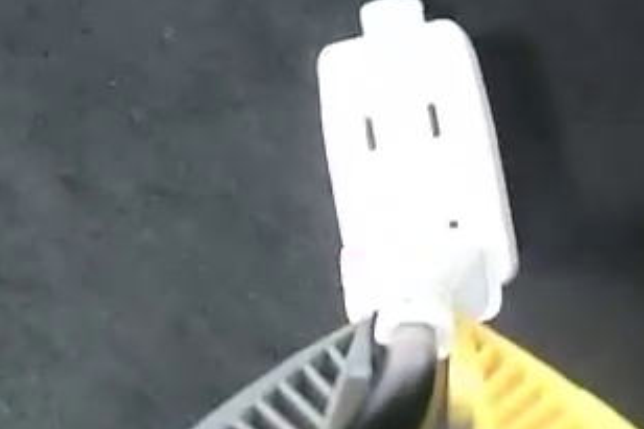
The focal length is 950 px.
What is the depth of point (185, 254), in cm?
20.3
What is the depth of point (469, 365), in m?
0.126
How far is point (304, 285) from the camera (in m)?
0.199
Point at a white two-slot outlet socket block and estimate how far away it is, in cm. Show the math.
Location: (415, 149)
Endpoints: (332, 176), (498, 155)
Span in pixels = sqrt((498 - 332)^2 + (176 - 155)^2) = 167 px
Physical span: about 2.9 cm
Depth = focal length * physical span / span in pixels = 950 * 2.9 / 167 = 16.5 cm
